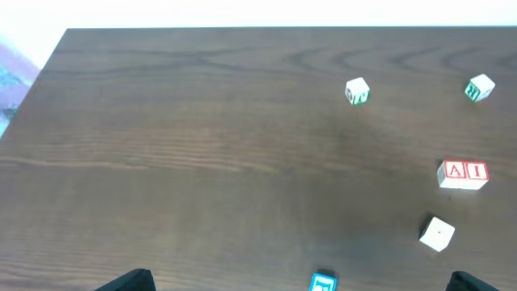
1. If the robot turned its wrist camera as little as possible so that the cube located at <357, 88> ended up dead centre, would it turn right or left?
right
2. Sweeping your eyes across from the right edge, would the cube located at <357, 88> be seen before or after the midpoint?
before
